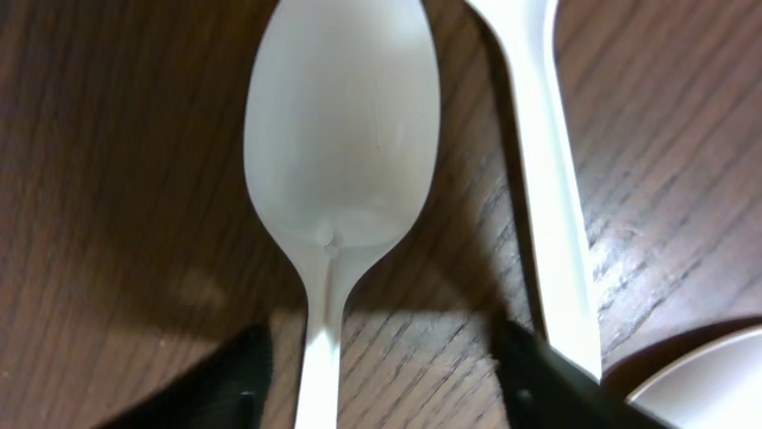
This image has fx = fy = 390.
* **three-part TCP move to the white spoon located at (519, 19):** 2.5 centimeters right / 7.4 centimeters up / 0.3 centimeters forward.
